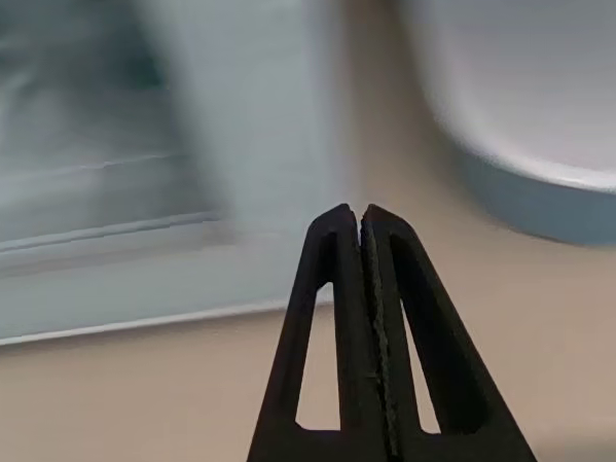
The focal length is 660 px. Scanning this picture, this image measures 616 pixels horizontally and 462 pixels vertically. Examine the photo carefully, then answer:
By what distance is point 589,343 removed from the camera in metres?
0.39

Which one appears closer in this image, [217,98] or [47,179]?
[217,98]

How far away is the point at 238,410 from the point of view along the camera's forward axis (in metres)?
0.39

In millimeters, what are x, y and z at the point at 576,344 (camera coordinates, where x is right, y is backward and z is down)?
(159, -391, 67)

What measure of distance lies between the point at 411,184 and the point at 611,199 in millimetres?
141

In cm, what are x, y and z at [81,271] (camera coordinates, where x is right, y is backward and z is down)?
(-12.8, -37.8, 2.3)

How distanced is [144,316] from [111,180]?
10.2cm

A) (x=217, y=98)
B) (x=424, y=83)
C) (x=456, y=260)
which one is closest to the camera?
(x=217, y=98)

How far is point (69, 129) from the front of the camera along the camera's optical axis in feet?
1.61

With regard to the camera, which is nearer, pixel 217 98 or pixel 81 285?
pixel 217 98

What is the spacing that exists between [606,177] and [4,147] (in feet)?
1.31

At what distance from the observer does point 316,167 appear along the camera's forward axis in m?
0.33

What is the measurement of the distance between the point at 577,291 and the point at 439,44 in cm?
20.3

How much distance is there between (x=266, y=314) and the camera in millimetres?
429

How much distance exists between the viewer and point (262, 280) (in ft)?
1.28

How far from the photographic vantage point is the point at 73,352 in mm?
433

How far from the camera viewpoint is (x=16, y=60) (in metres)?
0.45
